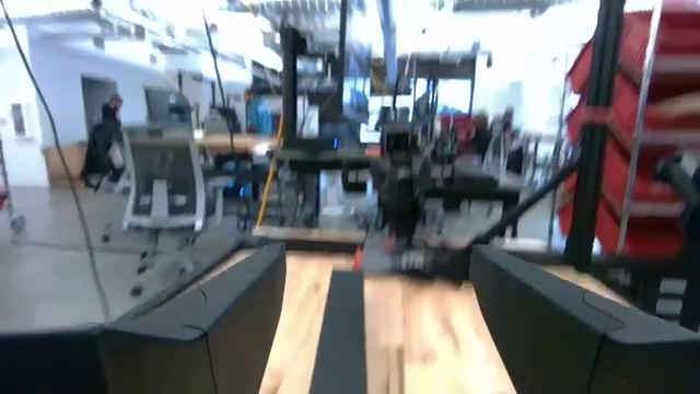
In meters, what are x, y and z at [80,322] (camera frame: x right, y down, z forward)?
(-1.399, 0.624, 1.797)

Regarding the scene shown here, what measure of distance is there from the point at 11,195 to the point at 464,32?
5.18 m

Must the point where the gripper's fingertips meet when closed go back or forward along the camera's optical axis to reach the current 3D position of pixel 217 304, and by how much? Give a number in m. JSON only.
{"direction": "back", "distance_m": 0.044}

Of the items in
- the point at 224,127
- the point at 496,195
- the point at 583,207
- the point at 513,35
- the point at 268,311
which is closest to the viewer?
the point at 268,311

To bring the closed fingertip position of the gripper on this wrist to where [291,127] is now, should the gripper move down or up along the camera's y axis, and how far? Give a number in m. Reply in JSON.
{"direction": "up", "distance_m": 0.232}

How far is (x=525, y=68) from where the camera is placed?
11.679 feet

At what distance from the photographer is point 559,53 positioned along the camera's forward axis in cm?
346.6

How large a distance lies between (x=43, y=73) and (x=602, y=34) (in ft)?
16.91

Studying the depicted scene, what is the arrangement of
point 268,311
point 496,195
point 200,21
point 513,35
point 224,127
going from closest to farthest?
point 268,311, point 496,195, point 224,127, point 513,35, point 200,21

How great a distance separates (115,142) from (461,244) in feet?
14.08

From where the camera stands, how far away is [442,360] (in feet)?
1.28

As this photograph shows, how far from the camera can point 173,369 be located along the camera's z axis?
0.05m

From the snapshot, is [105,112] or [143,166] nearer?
[143,166]

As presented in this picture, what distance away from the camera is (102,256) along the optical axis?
8.504ft

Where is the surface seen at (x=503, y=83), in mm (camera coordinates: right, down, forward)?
(1542, -1197, 3607)

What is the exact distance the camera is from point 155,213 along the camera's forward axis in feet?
6.62

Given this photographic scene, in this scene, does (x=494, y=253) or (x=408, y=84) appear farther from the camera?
(x=408, y=84)

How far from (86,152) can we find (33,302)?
8.073 ft

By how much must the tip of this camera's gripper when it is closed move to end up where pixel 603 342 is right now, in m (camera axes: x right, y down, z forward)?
(0.032, 0.005, -0.050)

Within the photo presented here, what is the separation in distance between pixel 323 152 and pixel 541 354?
99.0 cm

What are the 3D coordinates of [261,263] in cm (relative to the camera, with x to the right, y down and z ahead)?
(-2.3, 1.5, 8.8)

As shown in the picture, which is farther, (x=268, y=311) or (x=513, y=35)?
(x=513, y=35)

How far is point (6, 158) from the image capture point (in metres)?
3.88

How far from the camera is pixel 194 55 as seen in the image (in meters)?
4.16

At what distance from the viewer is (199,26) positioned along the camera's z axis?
4051 mm

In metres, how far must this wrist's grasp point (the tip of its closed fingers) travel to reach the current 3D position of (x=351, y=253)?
0.61
